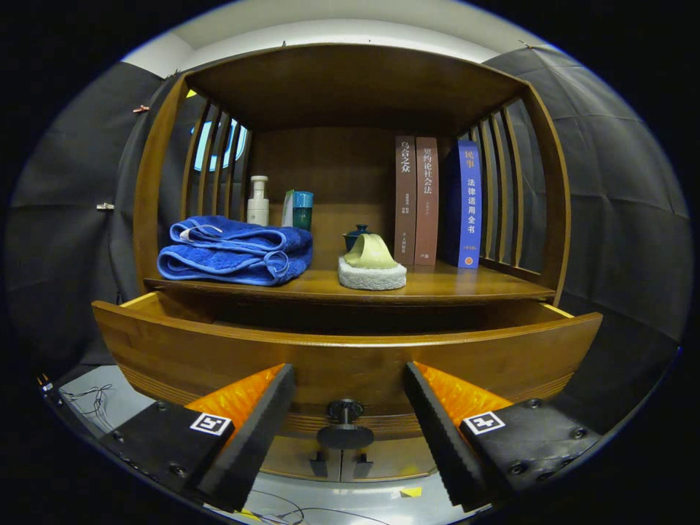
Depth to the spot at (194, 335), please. The spot at (194, 335) lies at roughly 0.133 meters from the camera.
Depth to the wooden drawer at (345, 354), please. The wooden drawer at (345, 354) lies at roughly 0.134 meters from the camera.
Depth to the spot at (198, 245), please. The spot at (198, 245) lies at roughly 0.234 meters from the camera.
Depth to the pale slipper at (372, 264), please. The pale slipper at (372, 264) lies at roughly 0.240 meters from the camera.
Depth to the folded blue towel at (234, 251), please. The folded blue towel at (234, 251) lies at roughly 0.238 meters from the camera.
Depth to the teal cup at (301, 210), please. The teal cup at (301, 210) lies at roughly 0.424 meters from the camera.
